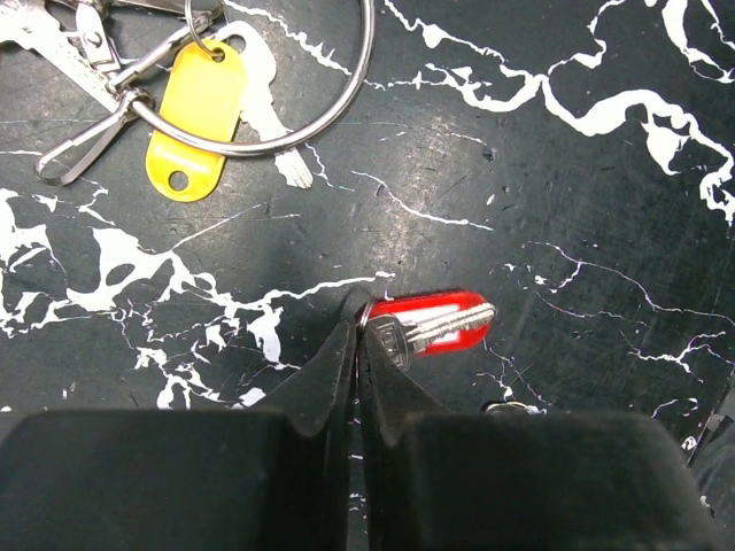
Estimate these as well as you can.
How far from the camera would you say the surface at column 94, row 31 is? The range from the camera to the surface at column 94, row 31 is 12.3 cm.
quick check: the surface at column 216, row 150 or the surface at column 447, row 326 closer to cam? In this photo, of the surface at column 216, row 150 and the surface at column 447, row 326, the one closer to the camera is the surface at column 216, row 150.
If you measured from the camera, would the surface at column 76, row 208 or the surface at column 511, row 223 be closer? Looking at the surface at column 76, row 208 and the surface at column 511, row 223, the camera sits closer to the surface at column 76, row 208.
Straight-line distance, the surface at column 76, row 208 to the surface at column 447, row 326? The real-world distance between the surface at column 76, row 208 and the surface at column 447, row 326 is approximately 12.4 cm.
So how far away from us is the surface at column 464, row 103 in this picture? The range from the camera to the surface at column 464, row 103 is 15.2 cm.
